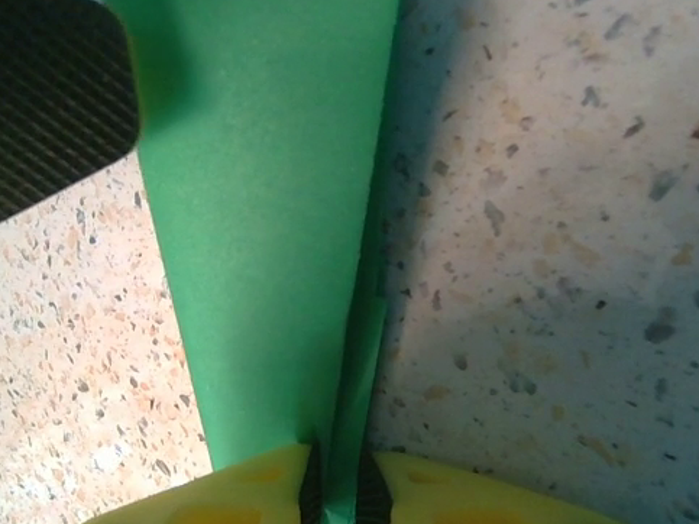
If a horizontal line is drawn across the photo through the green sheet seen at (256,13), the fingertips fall below it.
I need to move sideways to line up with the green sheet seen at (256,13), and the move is 12 mm left.
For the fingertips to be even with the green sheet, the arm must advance 15 mm.
